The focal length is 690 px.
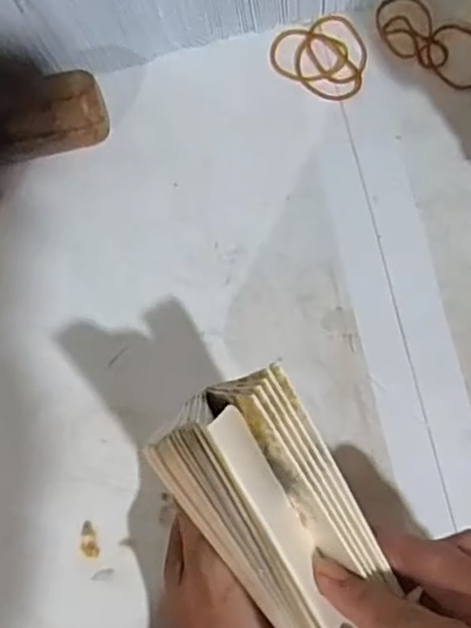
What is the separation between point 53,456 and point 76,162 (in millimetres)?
159

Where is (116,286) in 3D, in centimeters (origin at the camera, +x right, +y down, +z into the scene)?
(-6.4, -1.4, 37.8)

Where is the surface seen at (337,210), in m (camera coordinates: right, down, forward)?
(0.055, -0.055, 0.373)

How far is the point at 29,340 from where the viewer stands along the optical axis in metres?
0.375

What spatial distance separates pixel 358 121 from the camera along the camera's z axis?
38.4 cm

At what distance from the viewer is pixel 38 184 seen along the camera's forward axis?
15.23 inches

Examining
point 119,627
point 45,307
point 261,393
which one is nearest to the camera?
point 261,393

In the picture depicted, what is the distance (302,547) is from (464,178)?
0.223m

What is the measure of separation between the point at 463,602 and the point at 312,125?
0.263 m

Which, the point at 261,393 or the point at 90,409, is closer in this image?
the point at 261,393

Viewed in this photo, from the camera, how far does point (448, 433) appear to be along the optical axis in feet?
1.128

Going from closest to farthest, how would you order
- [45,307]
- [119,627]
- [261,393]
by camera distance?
[261,393] < [119,627] < [45,307]

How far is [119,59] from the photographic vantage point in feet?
1.325

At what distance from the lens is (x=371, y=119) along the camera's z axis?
0.384 meters

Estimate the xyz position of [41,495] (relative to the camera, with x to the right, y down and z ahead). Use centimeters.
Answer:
(-10.2, 9.6, 35.9)

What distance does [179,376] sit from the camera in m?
0.369

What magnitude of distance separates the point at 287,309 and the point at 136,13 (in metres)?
0.169

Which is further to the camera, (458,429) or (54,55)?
(54,55)

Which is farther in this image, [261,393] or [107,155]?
[107,155]

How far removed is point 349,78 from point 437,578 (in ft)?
0.898

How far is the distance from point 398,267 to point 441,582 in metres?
0.180

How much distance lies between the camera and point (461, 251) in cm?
36.5

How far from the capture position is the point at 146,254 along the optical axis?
381mm
